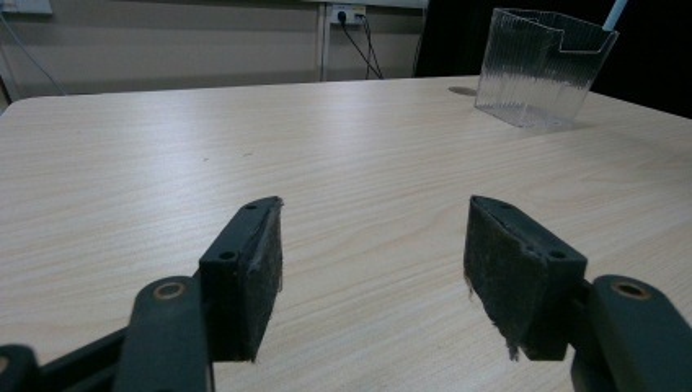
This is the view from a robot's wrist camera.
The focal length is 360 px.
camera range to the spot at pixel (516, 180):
11.6 in.
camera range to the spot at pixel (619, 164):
13.7 in.
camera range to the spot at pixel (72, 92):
49.8 in.
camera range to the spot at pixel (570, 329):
2.7 in.
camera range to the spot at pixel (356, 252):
7.9 in.
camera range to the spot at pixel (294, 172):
10.7 in.
